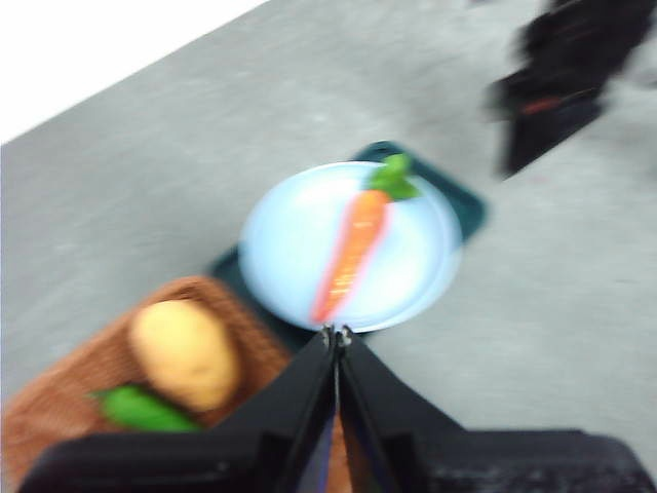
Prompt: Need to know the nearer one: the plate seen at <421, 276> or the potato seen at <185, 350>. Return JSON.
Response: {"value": "potato"}

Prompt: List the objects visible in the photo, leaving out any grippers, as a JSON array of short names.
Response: ["orange toy carrot", "light blue plate", "dark green tray", "brown basket", "yellowish potato-like object", "green elongated vegetable", "grey surface"]

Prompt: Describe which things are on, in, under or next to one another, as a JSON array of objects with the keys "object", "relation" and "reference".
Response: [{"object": "carrot", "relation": "on", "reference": "light blue plate"}, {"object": "dark green tray", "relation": "under", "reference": "light blue plate"}, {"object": "yellowish potato-like object", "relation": "in", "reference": "brown basket"}, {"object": "green elongated vegetable", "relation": "in", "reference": "brown basket"}, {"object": "brown basket", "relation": "next to", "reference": "dark green tray"}]

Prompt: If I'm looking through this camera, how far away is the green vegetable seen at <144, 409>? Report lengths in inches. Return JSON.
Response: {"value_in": 14}

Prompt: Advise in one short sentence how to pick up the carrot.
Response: Close the gripper gently across the middle of its orange body and lift it straight up.

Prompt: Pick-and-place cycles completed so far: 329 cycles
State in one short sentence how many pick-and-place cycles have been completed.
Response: So far, 329 cycles have been completed.

